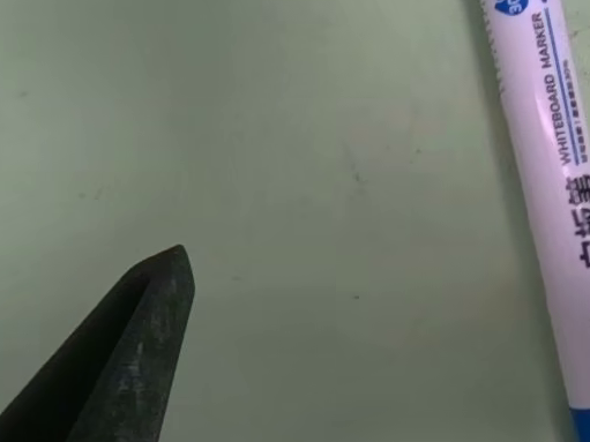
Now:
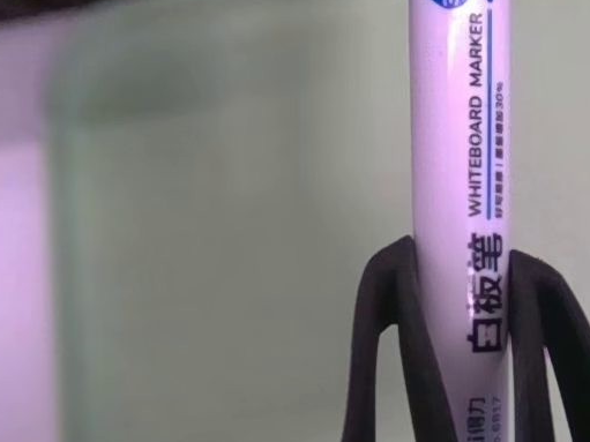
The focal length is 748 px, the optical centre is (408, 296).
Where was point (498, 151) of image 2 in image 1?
moved
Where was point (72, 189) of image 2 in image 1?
out of view
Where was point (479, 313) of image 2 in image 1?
moved
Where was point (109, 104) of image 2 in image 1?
out of view
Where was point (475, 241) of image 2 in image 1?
moved
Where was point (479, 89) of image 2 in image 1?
moved
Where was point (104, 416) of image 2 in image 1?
out of view
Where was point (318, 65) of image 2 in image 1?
out of view
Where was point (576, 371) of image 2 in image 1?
on the gripper
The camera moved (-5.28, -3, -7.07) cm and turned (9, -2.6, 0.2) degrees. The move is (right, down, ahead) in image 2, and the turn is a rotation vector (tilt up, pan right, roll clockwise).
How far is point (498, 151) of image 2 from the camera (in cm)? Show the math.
Same point in image 1: it moved, so can't triangulate
Depth by eye ≈ 11.5 cm
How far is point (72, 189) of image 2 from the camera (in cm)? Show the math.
Same point in image 1: out of view, so can't triangulate
Depth by eye ≈ 27.3 cm
